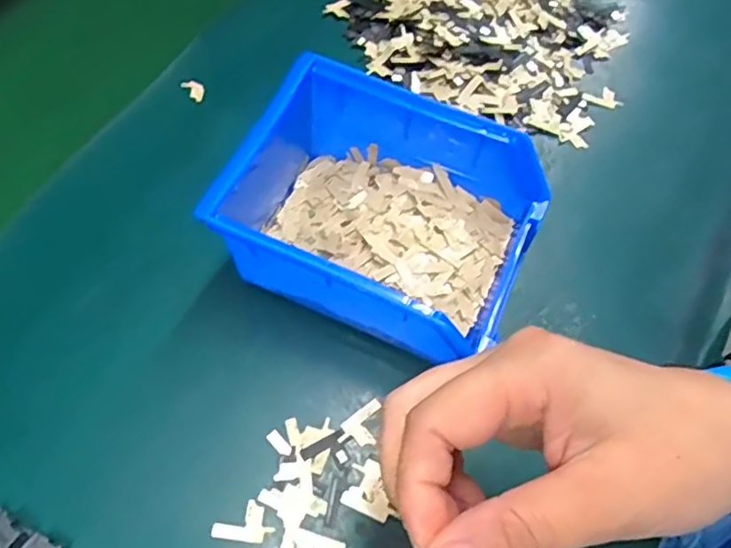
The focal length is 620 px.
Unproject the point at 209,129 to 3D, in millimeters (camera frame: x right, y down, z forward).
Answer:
(-93, -87, 373)

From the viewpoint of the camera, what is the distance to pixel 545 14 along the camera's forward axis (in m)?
0.427

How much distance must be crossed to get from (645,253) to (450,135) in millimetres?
147

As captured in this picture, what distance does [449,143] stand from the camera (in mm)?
309

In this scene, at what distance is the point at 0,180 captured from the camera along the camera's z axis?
1.155 ft

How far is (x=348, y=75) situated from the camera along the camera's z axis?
0.304 m

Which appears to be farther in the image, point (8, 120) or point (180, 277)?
point (8, 120)

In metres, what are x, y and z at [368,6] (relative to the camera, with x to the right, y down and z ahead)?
(0.002, -0.181, 0.421)

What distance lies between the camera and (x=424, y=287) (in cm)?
30.7

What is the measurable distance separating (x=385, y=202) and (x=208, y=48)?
0.544ft

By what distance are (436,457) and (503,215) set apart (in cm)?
18.3

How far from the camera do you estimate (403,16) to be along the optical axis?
415 millimetres

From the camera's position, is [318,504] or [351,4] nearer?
[318,504]

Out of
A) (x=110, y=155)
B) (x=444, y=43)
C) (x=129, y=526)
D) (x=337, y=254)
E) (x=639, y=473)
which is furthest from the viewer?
(x=444, y=43)

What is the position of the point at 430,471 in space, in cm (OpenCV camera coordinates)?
(1.9, 5.6, 17.8)

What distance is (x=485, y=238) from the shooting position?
1.064 feet

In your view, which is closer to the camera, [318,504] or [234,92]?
[318,504]

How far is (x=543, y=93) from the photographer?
39.8 cm

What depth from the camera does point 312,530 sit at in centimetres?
27.4

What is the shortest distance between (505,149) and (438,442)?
0.553 ft

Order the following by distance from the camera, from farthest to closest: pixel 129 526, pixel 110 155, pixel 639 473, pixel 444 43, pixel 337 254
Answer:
pixel 444 43 → pixel 110 155 → pixel 337 254 → pixel 129 526 → pixel 639 473

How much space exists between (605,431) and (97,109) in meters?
0.335

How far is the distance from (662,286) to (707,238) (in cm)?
4.7
